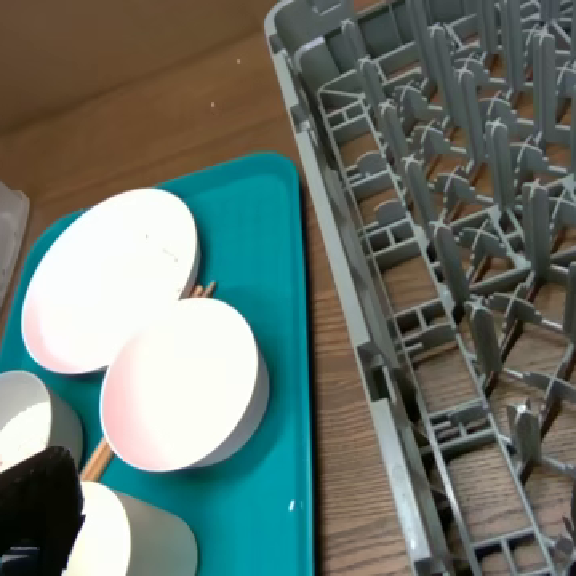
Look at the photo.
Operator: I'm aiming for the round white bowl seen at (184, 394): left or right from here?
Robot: left
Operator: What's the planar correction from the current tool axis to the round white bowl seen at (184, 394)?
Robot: left by 10.3 cm and down by 15.8 cm
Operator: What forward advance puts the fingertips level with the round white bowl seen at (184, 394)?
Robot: ~23.9 cm
